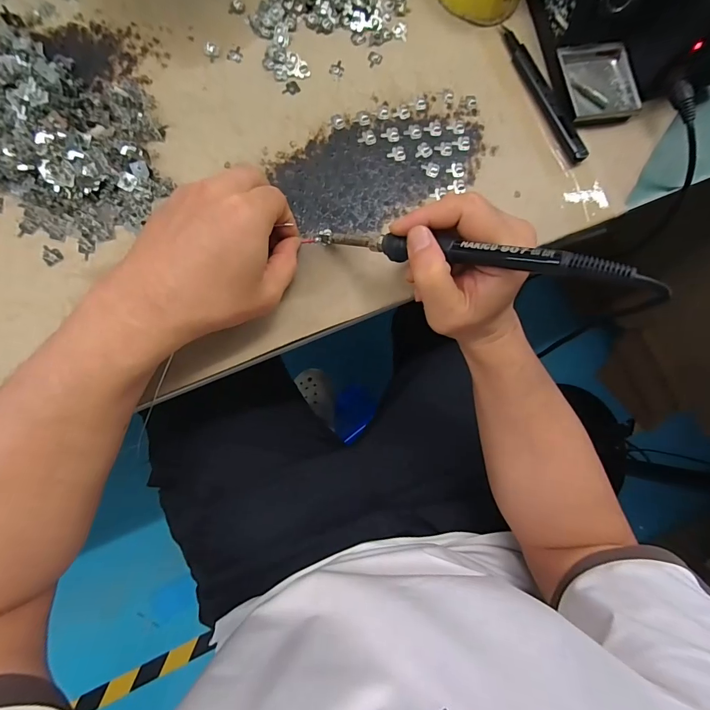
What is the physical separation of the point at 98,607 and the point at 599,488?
109.2 cm

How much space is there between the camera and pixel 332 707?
0.23 meters

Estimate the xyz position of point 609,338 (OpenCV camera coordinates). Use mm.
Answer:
(785, -51, 1134)

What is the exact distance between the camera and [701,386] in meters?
0.95

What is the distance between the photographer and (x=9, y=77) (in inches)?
10.20

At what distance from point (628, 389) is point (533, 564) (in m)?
1.05

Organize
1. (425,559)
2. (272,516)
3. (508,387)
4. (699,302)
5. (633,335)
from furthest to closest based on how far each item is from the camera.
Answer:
(633,335), (699,302), (272,516), (425,559), (508,387)

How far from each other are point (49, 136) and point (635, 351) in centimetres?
133.4

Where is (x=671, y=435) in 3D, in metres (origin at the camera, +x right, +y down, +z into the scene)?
(0.920, 0.233, 1.069)

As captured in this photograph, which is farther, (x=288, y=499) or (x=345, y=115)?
(x=288, y=499)

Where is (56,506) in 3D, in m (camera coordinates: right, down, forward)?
(-0.184, 0.093, 0.226)

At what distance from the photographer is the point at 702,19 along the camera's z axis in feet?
0.96

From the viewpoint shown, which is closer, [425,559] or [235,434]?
[425,559]

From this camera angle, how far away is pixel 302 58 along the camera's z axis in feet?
1.05

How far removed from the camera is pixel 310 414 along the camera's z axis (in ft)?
1.53

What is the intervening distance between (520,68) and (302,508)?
49.8 centimetres

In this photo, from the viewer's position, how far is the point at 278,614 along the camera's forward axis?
32.3cm

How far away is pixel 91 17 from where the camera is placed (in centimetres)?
30.2

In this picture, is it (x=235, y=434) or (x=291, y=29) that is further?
(x=235, y=434)

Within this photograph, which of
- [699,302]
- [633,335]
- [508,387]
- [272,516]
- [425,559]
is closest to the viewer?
[508,387]

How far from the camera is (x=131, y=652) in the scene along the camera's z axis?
35.00 inches

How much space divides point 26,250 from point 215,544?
1.042 ft

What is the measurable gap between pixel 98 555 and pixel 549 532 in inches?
39.99
